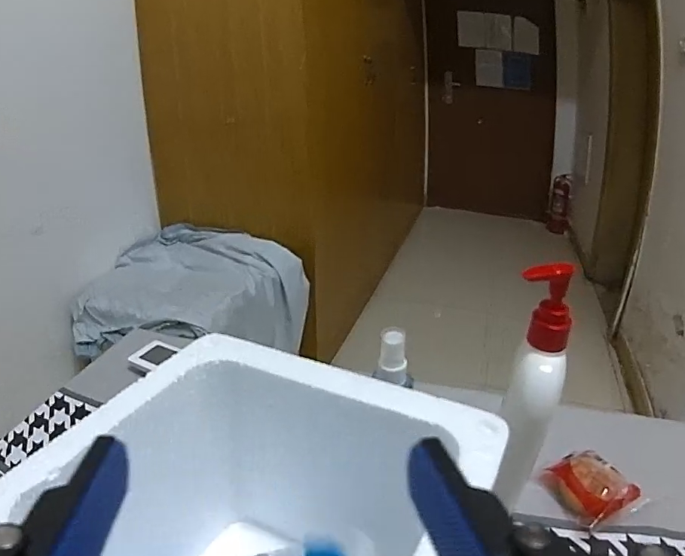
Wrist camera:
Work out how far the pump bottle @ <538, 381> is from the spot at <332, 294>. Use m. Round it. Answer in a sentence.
I get 1.4 m.
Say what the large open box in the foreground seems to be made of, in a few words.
White polystyrene foam
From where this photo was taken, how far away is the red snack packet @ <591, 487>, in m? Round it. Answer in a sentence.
It's roughly 0.3 m from the lens.
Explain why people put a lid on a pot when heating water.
A lid traps heat and steam, so the water heats up faster.
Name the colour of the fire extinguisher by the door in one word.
Red
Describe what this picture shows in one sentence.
A gripper is held over an open white box on a table with bottles and a wrapped snack, with a wooden cabinet and a hallway leading to a closed door behind.
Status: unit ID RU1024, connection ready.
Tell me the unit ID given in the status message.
The unit ID is RU1024.
